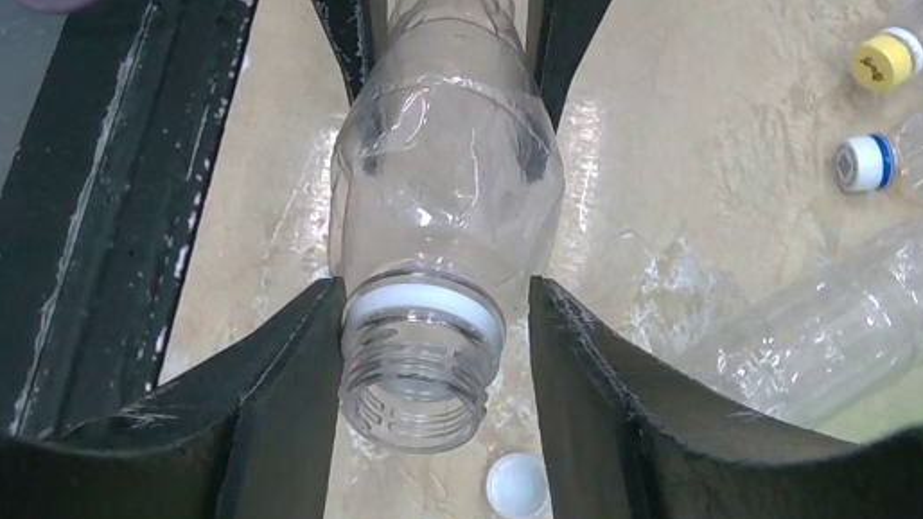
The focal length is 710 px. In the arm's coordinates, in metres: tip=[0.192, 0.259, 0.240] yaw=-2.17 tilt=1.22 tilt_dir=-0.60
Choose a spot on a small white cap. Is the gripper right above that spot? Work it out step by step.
Small white cap: at (514, 485)
Going straight down, the gripper lands at: (436, 295)
Error right in the picture ≈ 0.039 m
Error up in the picture ≈ -0.045 m
Picture right, in the arm's axes = (cos(yaw), sin(yaw)) = (cos(-2.17), sin(-2.17)) = (-0.564, -0.826)
Picture up, in the arm's axes = (-sin(yaw), cos(yaw)) = (0.826, -0.564)
Move = error right * picture right + error up * picture up = 0.039 * (-0.564, -0.826) + (-0.045) * (0.826, -0.564) = (-0.059, -0.007) m
Target = tip + move = (0.192, 0.259) + (-0.059, -0.007) = (0.133, 0.252) m
Distance to move = sqrt((-0.059)^2 + (-0.007)^2) = 0.059 m
Lined up (within 0.02 m)? 0.059 >= 0.02, so no
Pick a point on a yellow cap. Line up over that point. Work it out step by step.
Yellow cap: at (882, 65)
Going straight down, the gripper lands at: (436, 295)
Error right in the picture ≈ 0.243 m
Error up in the picture ≈ 0.169 m
Picture right, in the arm's axes = (cos(yaw), sin(yaw)) = (cos(-2.17), sin(-2.17)) = (-0.564, -0.826)
Picture up, in the arm's axes = (-sin(yaw), cos(yaw)) = (0.826, -0.564)
Move = error right * picture right + error up * picture up = 0.243 * (-0.564, -0.826) + 0.169 * (0.826, -0.564) = (0.003, -0.296) m
Target = tip + move = (0.192, 0.259) + (0.003, -0.296) = (0.195, -0.037) m
Distance to move = sqrt(0.003^2 + (-0.296)^2) = 0.296 m
Lined up already (within 0.02 m)? 0.296 >= 0.02, so no
